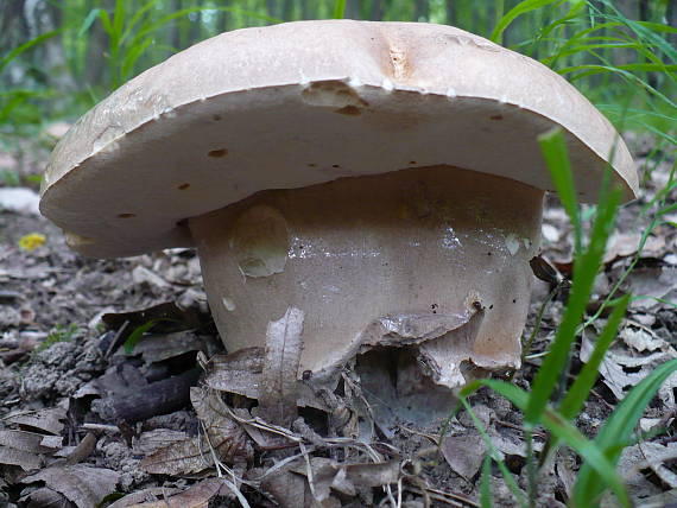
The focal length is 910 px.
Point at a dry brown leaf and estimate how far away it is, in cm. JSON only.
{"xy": [282, 369], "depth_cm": 27.7}
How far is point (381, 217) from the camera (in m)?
0.30
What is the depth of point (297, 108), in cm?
23.8
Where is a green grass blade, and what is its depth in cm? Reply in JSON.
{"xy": [579, 283], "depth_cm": 20.4}
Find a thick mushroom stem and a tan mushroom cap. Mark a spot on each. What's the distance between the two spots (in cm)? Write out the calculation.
Thick mushroom stem: at (379, 264), depth ≈ 29.7 cm
Tan mushroom cap: at (311, 125), depth ≈ 24.7 cm
Gap in the image plane ≈ 4.3 cm
Depth gap = 29.7 − 24.7 = 5.0 cm
Total distance = √(gap in the image plane² + depth gap²) = √(4.3² + 5.0²) = 6.6 cm
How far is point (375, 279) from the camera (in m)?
0.30
